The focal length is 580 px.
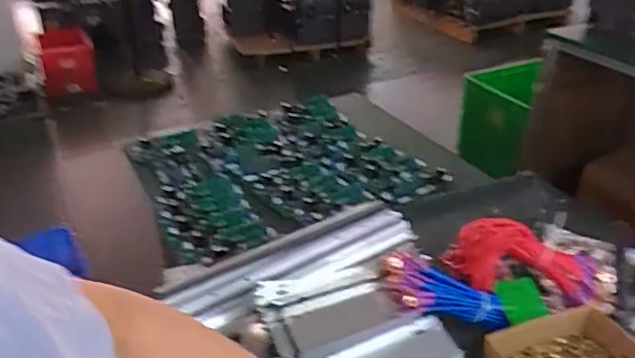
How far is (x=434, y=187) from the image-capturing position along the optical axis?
123.0 centimetres

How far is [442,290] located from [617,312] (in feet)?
0.812

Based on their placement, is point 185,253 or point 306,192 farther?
point 306,192

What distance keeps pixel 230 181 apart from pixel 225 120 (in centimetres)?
24.0

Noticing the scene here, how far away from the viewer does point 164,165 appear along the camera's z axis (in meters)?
1.328

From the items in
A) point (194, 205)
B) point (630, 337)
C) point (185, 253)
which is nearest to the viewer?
point (630, 337)

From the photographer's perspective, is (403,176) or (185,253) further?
(403,176)

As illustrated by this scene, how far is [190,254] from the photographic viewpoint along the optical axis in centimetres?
105.9

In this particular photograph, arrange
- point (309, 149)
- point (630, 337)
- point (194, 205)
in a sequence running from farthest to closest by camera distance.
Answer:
point (309, 149) > point (194, 205) > point (630, 337)

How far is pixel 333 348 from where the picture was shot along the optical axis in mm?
698

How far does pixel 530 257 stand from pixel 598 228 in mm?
194

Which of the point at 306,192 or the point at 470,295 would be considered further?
the point at 306,192

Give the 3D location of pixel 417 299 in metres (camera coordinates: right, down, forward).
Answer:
(0.130, 0.157, 0.754)

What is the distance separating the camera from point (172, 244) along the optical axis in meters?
1.085

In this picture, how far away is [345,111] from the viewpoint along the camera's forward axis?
1628 mm

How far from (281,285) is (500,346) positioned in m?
0.293

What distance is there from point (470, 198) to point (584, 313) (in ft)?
1.211

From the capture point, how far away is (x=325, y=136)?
4.654 ft

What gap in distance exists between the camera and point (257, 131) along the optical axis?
1.424 meters

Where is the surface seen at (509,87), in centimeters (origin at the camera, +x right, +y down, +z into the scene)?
(89.7, -42.6, 271.9)

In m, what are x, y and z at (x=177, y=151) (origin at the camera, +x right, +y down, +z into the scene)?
(-0.336, -0.065, 1.393)

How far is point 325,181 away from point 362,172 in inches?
3.45

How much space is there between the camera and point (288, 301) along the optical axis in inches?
28.54
